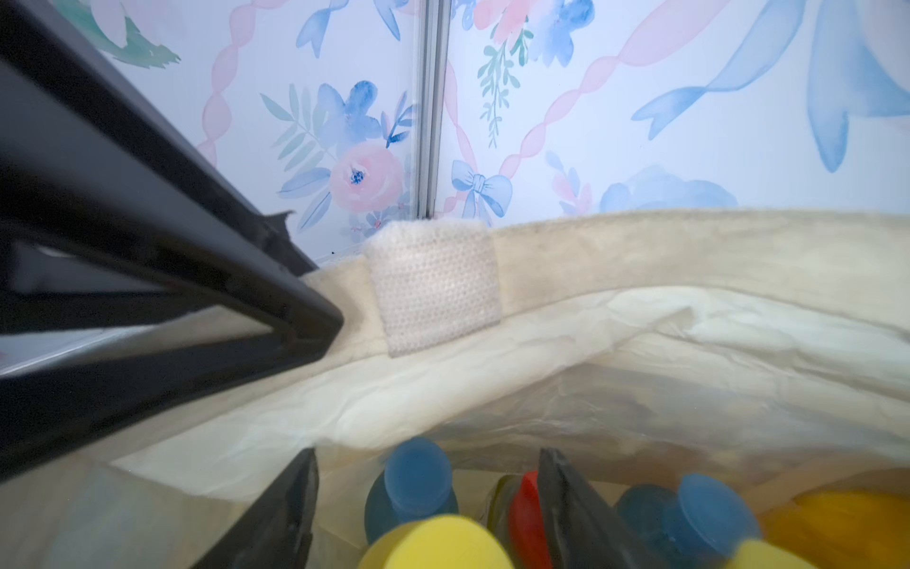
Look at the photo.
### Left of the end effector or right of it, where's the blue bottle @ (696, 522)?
right

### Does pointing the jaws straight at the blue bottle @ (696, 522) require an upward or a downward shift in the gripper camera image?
down

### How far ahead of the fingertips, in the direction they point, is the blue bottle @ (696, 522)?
2.3 cm

